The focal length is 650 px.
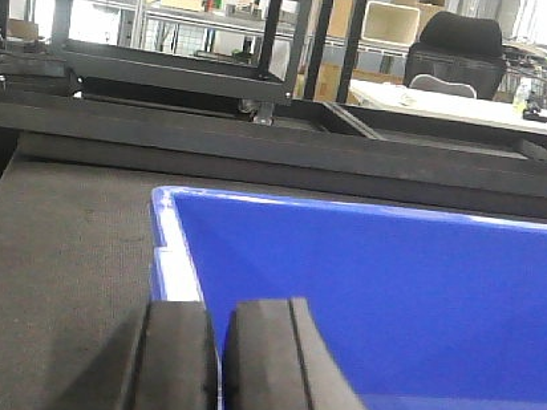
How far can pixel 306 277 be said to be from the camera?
54.9 cm

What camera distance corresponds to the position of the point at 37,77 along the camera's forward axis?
4.926ft

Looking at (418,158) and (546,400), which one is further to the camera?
(418,158)

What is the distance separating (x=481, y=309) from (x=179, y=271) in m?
0.335

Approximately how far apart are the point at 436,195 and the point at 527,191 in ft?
0.535

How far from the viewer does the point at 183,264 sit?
0.374 metres

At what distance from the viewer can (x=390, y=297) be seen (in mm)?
575

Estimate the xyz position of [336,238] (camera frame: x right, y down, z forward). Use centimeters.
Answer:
(5.0, 2.7, 54.4)

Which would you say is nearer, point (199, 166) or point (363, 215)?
point (363, 215)

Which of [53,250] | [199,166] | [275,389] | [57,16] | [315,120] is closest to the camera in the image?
[275,389]

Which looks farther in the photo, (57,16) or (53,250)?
(57,16)

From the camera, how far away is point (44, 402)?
0.506m

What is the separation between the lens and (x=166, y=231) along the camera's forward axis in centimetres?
41.8

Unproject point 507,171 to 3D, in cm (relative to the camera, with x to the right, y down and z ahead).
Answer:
(40.8, -6.0, 120.4)

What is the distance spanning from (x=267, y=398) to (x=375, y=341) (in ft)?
1.690

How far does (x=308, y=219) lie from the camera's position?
0.533 m

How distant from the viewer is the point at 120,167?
1.059 metres

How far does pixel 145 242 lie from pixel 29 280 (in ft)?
0.555

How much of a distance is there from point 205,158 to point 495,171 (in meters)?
0.506

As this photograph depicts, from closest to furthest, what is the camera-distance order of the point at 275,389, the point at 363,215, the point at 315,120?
the point at 275,389, the point at 363,215, the point at 315,120

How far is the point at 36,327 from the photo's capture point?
1.966 ft

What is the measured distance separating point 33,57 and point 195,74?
474 millimetres

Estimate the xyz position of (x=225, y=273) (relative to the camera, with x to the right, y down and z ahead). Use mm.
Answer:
(-39, 55, 530)
